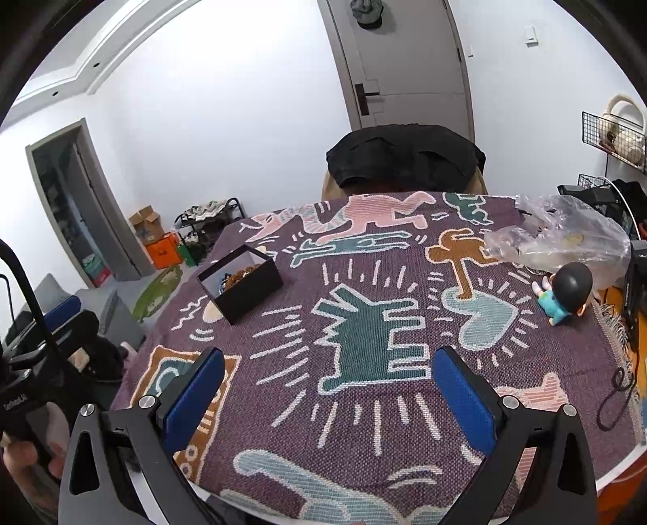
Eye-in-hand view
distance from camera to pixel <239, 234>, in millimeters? 634 millimeters
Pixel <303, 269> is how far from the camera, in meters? 0.453 meters
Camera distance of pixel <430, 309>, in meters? 0.317 meters
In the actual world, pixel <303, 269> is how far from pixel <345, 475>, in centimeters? 34.4 centimeters
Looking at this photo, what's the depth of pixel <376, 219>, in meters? 0.537 meters
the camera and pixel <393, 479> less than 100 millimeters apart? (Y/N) N
